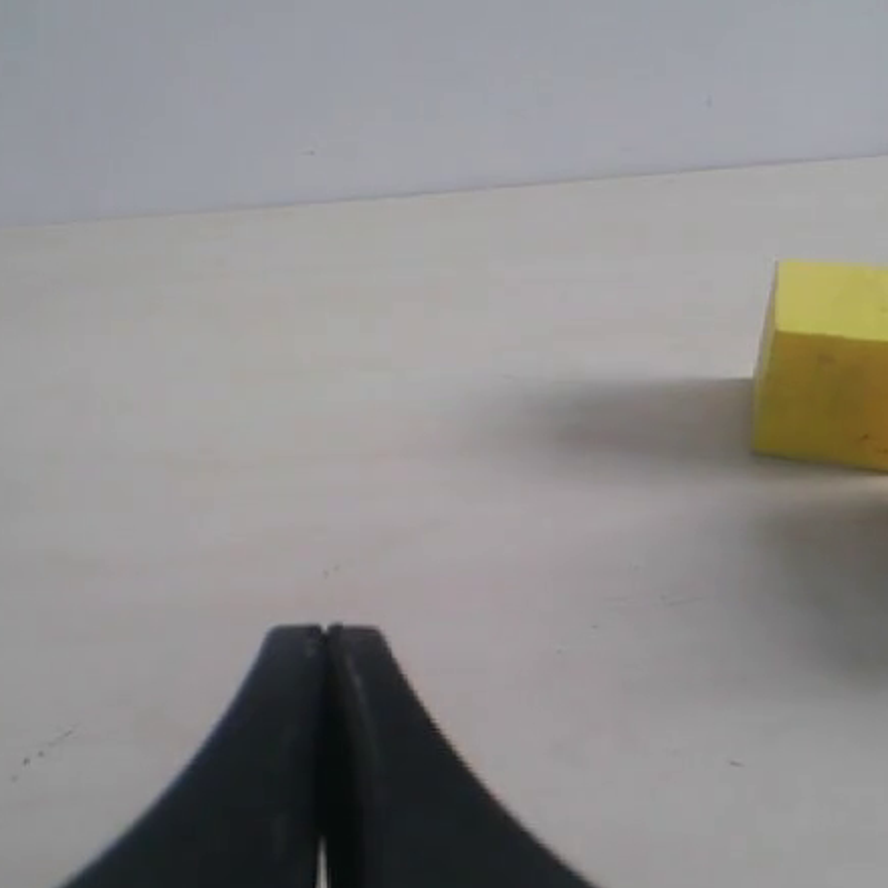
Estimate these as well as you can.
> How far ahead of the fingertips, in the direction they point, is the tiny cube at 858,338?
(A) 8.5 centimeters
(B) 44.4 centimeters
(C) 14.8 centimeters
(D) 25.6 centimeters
(D)
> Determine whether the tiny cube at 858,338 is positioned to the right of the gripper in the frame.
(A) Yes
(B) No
(A)
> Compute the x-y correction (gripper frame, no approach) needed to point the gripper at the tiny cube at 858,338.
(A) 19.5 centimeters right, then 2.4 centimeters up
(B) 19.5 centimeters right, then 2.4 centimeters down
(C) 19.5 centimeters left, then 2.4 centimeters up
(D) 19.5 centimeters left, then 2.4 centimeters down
(B)
